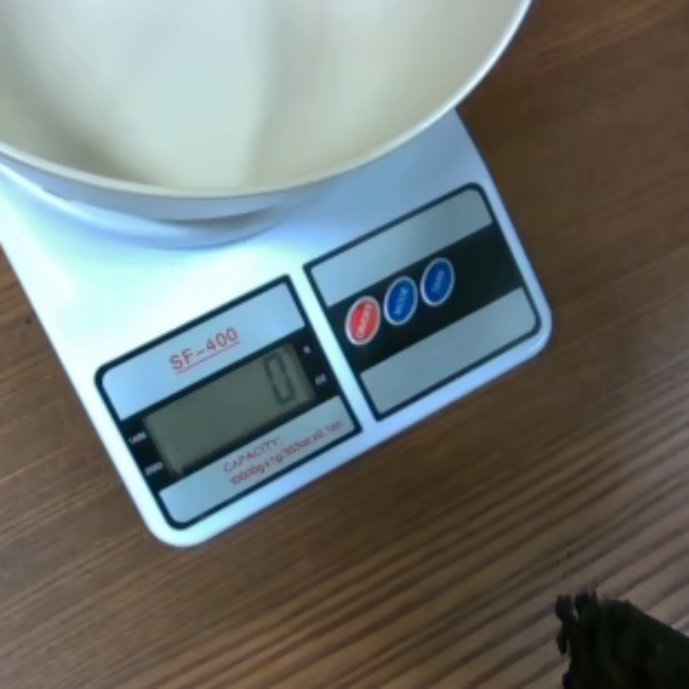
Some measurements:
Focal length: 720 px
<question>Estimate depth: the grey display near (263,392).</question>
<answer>Somewhere near 225 mm.</answer>
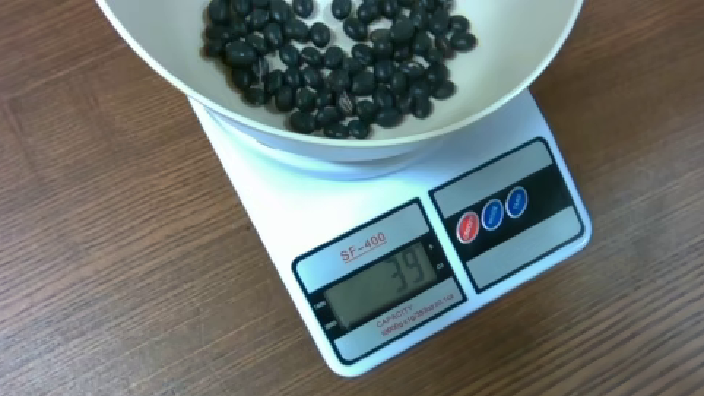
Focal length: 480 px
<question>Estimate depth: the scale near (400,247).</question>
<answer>Somewhere near 225 mm.</answer>
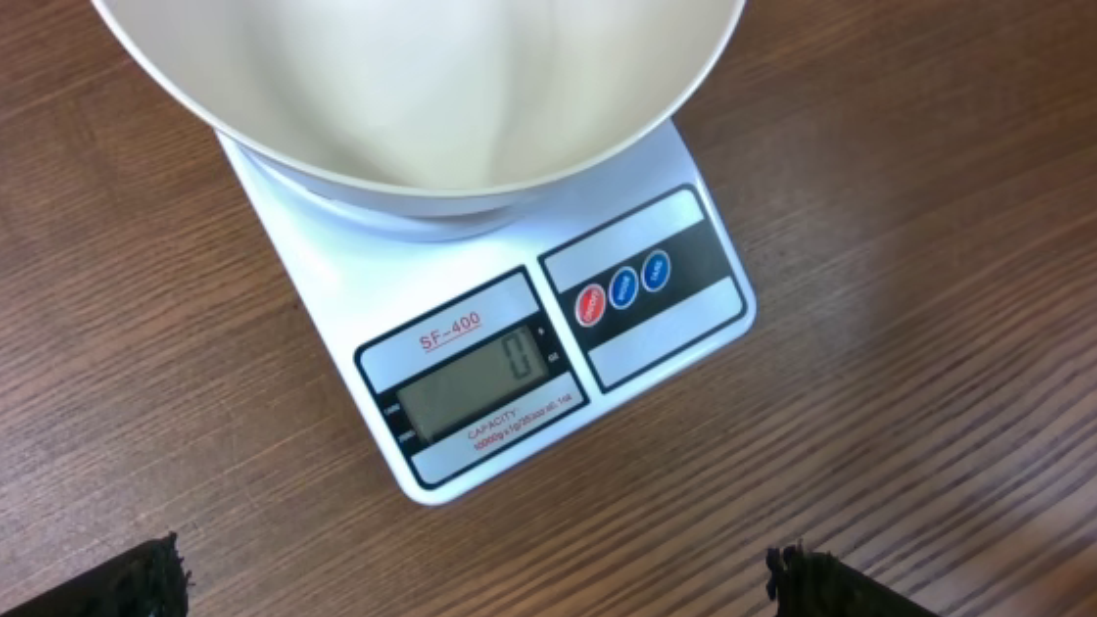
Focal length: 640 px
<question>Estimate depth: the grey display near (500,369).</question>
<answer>Somewhere near 225 mm.</answer>
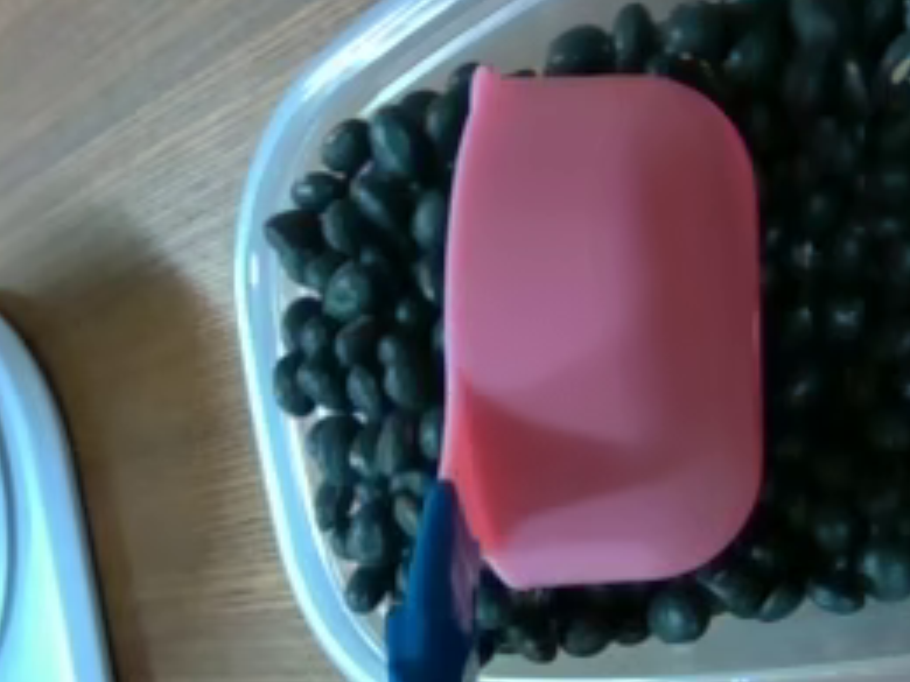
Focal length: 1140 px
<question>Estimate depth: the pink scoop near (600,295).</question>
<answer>Somewhere near 135 mm.</answer>
